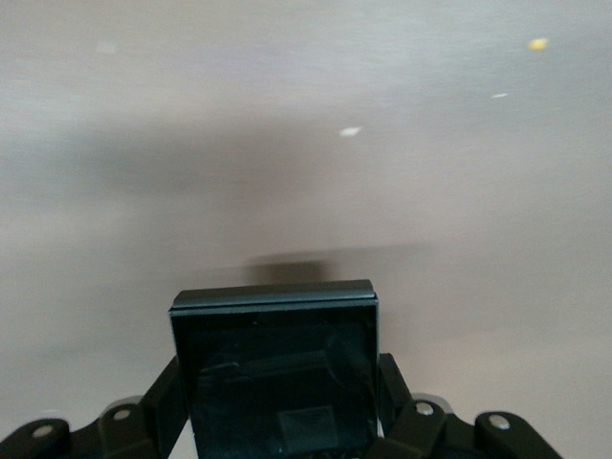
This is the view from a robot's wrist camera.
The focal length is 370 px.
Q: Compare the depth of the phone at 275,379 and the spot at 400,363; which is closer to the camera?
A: The phone at 275,379 sits closer.
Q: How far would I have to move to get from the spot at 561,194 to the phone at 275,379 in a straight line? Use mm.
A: Just about 147 millimeters.
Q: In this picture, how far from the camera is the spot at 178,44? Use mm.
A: The camera is 139 millimeters from the spot at 178,44.
